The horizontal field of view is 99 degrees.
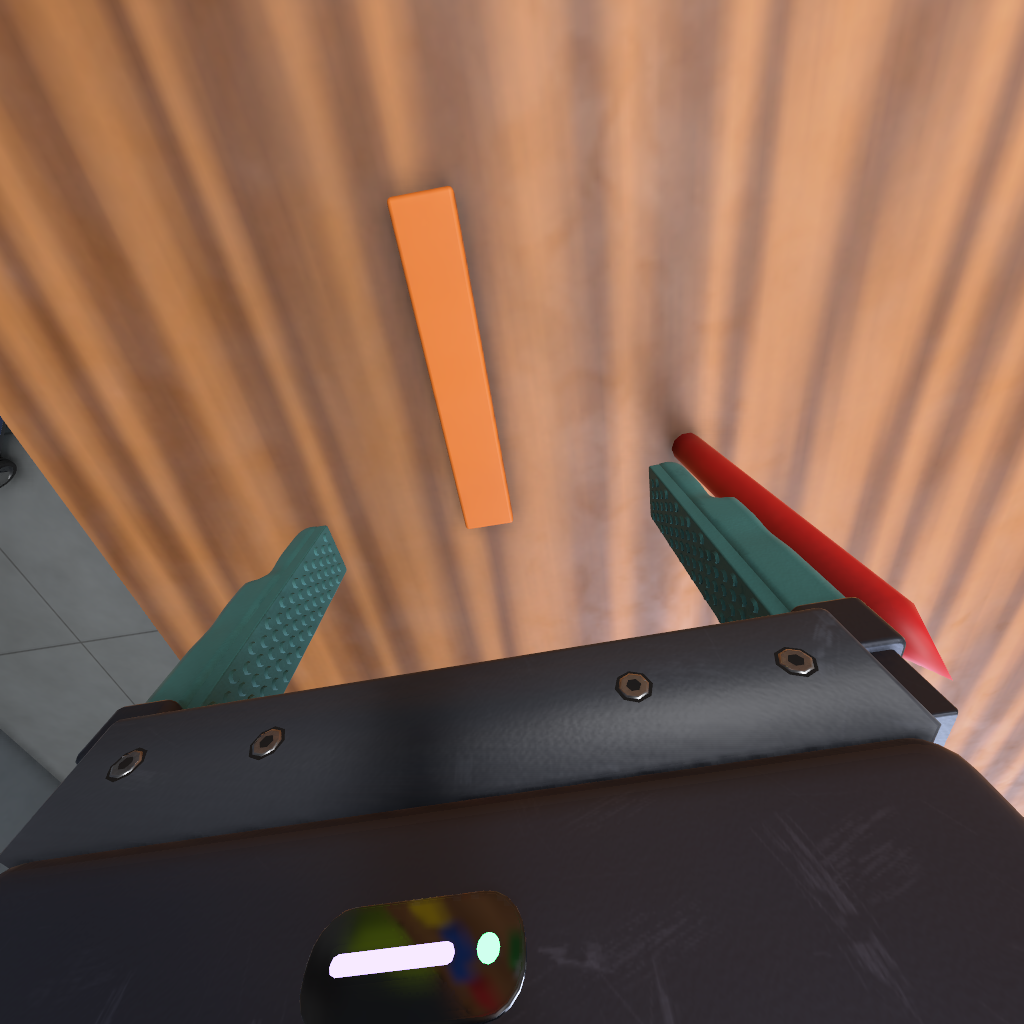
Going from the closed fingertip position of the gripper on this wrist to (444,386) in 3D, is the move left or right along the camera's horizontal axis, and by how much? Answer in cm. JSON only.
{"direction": "left", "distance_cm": 2.5}

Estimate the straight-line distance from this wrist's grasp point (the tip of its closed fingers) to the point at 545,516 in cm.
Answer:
11.0

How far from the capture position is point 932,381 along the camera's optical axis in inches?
8.99

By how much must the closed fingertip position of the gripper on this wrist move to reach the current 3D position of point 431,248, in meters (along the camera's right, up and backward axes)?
(-0.027, 0.116, -0.033)

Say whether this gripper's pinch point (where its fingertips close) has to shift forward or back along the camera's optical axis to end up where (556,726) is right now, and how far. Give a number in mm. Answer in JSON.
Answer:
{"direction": "back", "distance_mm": 99}

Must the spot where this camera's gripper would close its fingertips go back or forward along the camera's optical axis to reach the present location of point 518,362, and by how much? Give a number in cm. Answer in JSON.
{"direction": "forward", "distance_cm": 6.5}

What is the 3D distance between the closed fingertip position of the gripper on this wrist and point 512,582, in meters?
0.136

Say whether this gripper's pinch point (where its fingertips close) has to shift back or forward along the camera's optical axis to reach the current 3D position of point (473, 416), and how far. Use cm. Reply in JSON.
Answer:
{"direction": "forward", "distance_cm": 6.8}

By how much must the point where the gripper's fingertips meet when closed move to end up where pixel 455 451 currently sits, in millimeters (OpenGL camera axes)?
(-22, 35, -77)

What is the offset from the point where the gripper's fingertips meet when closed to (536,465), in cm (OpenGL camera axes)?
(2.1, 2.9, -9.1)

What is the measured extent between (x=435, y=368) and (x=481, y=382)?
0.90 inches

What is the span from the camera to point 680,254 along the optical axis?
19.8 centimetres

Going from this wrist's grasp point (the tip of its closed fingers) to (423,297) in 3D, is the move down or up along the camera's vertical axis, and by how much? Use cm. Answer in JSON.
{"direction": "up", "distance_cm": 9.9}

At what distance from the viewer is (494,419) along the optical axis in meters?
0.223

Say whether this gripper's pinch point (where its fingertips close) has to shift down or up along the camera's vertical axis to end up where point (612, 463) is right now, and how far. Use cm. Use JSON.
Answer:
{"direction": "up", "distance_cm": 3.0}

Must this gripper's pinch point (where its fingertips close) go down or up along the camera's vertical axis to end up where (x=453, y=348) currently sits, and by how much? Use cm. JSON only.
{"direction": "up", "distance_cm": 8.0}

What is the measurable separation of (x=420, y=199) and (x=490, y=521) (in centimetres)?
15.3

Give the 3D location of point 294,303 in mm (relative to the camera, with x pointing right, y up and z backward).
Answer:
(-101, 97, -202)

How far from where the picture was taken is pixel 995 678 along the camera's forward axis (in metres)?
0.339

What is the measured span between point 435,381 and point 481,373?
2.3cm
